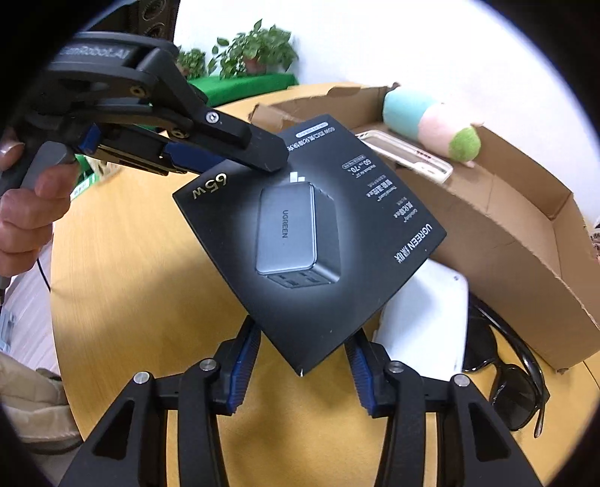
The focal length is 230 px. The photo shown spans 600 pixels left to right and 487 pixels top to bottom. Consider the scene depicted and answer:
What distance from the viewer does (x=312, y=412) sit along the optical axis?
5.33 inches

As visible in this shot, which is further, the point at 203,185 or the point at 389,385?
the point at 203,185

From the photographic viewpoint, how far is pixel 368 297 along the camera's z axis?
0.091 meters

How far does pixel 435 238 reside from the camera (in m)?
0.101

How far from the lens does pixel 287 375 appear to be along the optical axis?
15.3 cm

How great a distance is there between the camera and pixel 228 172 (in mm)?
101

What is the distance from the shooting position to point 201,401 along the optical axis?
0.055 meters

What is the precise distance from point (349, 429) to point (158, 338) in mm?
172

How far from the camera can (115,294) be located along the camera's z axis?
0.190 m

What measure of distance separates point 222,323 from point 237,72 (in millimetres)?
1731

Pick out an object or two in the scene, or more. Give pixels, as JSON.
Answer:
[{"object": "open cardboard container", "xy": [506, 239]}]

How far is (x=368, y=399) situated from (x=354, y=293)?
0.139ft

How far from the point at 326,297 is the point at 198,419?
0.211 ft

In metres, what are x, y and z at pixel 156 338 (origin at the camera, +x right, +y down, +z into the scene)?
(-0.129, 0.070, 0.165)

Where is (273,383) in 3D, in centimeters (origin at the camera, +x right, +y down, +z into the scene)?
(-2.1, 9.0, 14.9)

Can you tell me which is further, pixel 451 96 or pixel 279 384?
pixel 451 96

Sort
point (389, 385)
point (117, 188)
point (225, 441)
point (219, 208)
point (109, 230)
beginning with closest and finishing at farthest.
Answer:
point (389, 385) < point (219, 208) < point (225, 441) < point (109, 230) < point (117, 188)

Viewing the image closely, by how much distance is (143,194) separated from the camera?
30.1 cm
